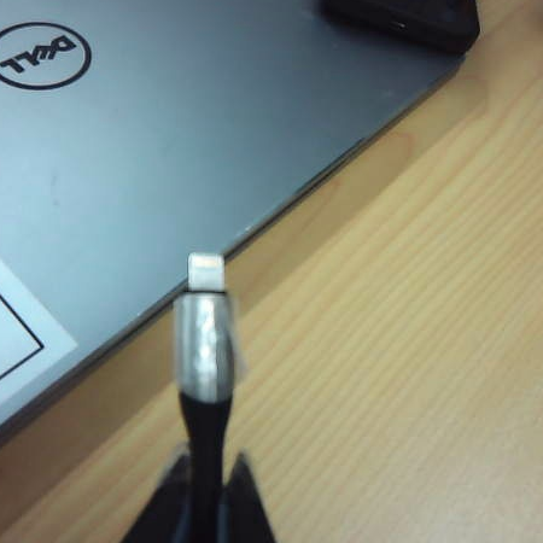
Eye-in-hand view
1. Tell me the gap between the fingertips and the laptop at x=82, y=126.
15.2 cm
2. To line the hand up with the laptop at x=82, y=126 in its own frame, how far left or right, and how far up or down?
left 6.0 cm and up 2.2 cm
